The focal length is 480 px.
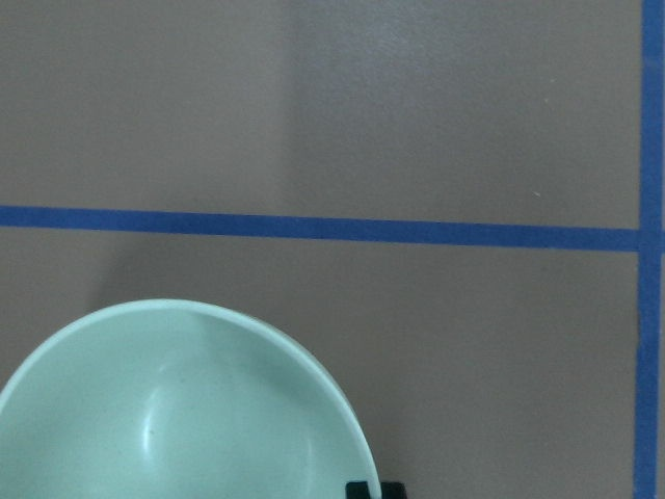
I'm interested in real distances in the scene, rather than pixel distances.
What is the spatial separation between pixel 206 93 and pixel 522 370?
0.647 ft

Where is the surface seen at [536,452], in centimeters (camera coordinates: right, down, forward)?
(9.3, 9.3, 21.7)

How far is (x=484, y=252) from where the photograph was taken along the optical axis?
22.1 centimetres

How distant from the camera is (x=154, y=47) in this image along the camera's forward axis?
0.233 meters

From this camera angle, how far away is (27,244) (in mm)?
235

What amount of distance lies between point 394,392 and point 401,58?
6.13 inches

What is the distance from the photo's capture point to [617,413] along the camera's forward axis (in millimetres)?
215

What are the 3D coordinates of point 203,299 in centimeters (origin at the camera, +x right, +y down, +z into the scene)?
(-6.2, 2.5, 22.9)

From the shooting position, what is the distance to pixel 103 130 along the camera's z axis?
23.4 cm

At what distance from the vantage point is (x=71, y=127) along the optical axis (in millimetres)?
235

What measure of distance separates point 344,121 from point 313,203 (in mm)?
41

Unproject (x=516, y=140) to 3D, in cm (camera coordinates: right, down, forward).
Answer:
(8.5, -4.9, 22.1)

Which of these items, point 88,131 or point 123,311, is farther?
point 88,131

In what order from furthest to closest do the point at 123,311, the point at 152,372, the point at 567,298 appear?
the point at 567,298, the point at 152,372, the point at 123,311

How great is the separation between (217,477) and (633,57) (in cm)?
26.0

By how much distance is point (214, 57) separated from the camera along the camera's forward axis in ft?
0.757

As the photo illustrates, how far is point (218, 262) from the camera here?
229 millimetres

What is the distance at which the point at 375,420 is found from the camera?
0.223 m

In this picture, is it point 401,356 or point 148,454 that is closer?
point 148,454

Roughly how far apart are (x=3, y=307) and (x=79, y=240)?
5.1cm

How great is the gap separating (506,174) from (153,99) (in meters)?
0.172

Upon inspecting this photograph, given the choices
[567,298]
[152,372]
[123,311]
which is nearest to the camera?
[123,311]
